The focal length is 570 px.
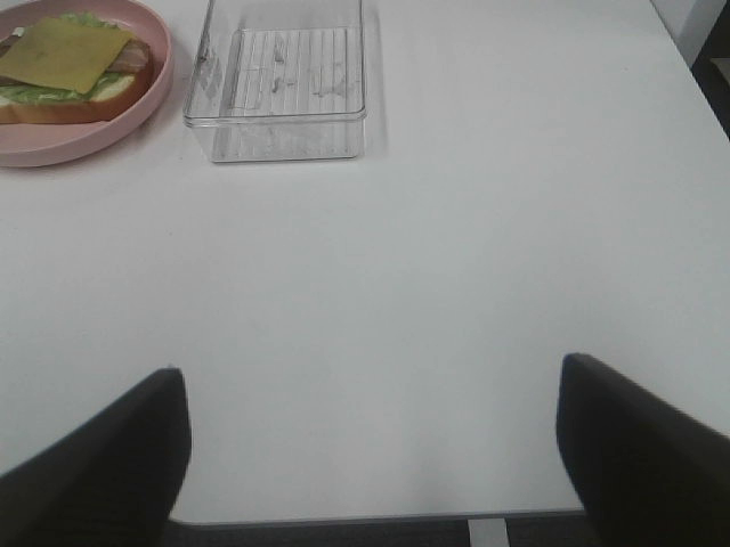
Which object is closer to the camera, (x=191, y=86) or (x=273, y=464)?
(x=273, y=464)

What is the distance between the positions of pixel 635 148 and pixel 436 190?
0.518 feet

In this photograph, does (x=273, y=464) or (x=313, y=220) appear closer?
(x=273, y=464)

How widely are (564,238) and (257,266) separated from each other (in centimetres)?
21.2

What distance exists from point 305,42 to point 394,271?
270 millimetres

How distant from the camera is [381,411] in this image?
0.330m

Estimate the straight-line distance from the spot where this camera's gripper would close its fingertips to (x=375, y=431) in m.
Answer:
0.215

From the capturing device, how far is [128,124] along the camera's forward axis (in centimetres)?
44.6

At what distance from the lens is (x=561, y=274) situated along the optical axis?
378 mm

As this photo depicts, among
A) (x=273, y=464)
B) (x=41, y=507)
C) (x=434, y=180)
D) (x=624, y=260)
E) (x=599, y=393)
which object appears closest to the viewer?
(x=41, y=507)

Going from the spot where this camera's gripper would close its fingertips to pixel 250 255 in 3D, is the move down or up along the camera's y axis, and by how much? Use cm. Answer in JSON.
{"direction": "up", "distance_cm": 2.9}

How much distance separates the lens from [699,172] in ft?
1.388

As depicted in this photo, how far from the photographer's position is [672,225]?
39.7cm

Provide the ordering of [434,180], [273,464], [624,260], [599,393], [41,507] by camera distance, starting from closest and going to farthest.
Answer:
[41,507] → [599,393] → [273,464] → [624,260] → [434,180]

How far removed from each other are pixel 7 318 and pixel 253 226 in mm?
168

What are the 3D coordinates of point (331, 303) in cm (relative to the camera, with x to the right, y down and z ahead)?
(-2.2, 3.3, 37.1)

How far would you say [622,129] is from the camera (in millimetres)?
451

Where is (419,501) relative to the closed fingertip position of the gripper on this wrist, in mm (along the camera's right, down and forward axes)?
(28, 100, 182)

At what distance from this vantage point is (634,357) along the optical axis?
1.128 ft

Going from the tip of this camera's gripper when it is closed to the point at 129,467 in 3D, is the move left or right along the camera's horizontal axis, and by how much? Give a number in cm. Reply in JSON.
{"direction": "left", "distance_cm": 3.8}

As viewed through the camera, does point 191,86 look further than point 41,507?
Yes

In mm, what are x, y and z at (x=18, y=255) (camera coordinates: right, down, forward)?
(-242, 2, 403)

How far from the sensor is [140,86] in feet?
1.576

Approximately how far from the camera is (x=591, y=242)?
1.285 ft

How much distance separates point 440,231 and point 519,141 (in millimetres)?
109

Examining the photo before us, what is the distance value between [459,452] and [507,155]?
23.0 centimetres

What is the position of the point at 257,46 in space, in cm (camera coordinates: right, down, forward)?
(-10.1, -19.3, 53.5)
